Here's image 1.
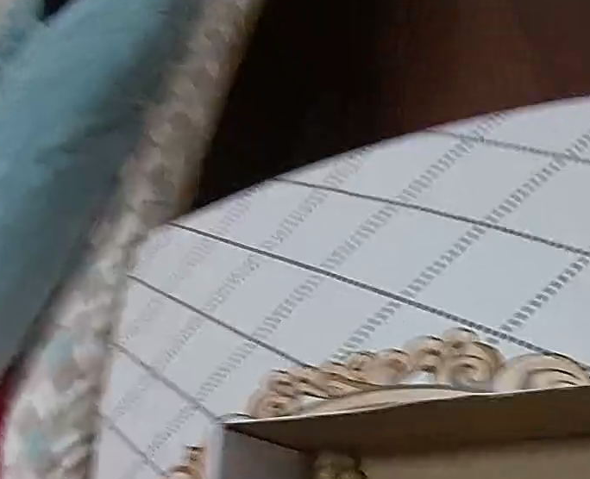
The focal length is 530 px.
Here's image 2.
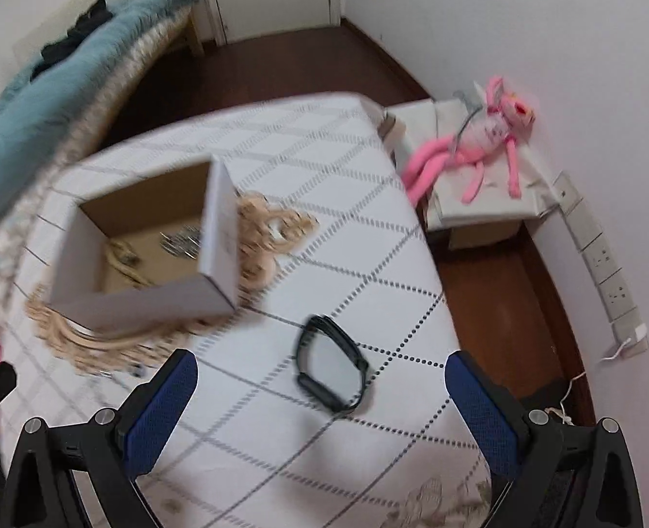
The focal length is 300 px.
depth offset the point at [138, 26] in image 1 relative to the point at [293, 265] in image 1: 24.1 centimetres
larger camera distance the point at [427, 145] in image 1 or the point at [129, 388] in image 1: The point at [129, 388] in image 1
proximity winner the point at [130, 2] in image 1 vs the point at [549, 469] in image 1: The point at [549, 469] in image 1
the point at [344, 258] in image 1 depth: 33.0 centimetres
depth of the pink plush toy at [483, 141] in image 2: 60.8 centimetres
